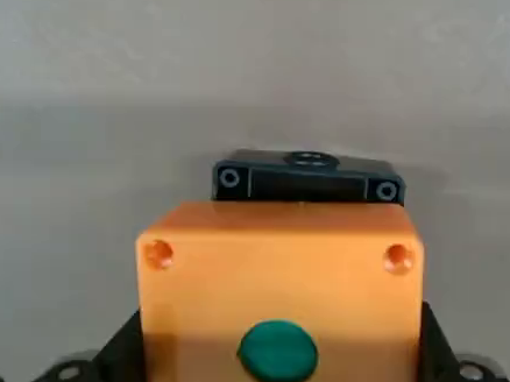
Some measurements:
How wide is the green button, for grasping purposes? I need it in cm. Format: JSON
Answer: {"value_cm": 2.1}
